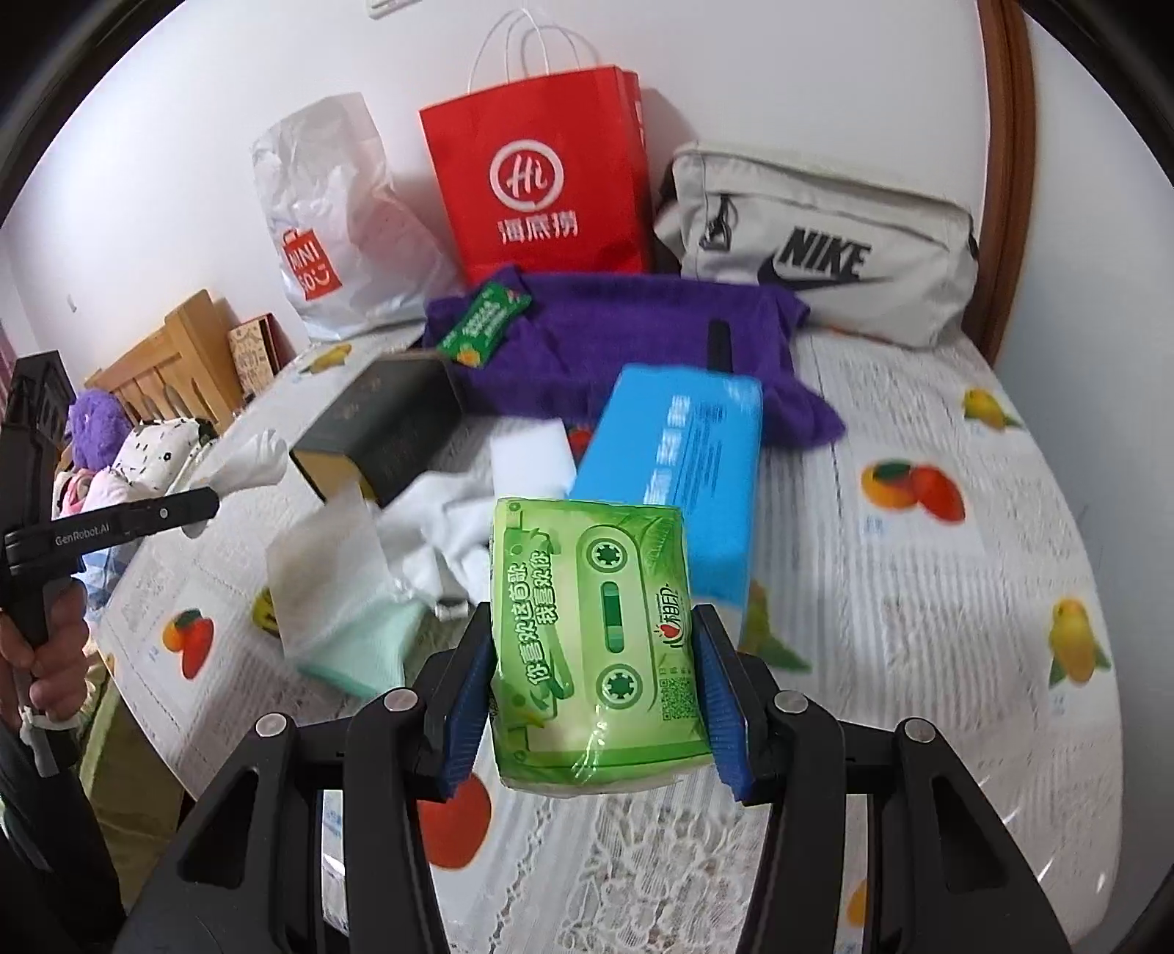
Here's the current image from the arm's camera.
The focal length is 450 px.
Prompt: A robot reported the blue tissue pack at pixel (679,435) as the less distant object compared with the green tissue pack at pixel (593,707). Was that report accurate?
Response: no

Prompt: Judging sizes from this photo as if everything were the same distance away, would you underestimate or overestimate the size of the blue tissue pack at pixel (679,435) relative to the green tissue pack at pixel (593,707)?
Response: underestimate

